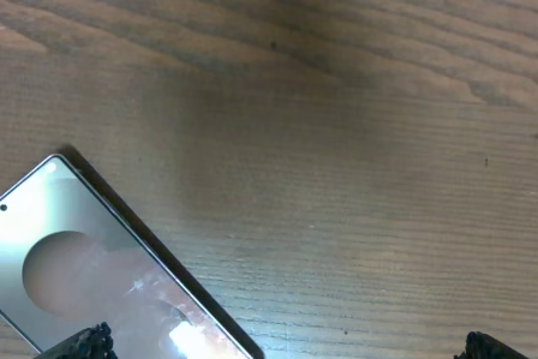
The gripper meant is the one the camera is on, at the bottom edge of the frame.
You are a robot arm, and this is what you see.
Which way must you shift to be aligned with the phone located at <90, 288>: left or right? left
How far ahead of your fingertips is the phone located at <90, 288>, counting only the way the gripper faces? 9.4 centimetres
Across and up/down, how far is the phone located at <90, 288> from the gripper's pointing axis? left 10.6 centimetres and down 5.0 centimetres
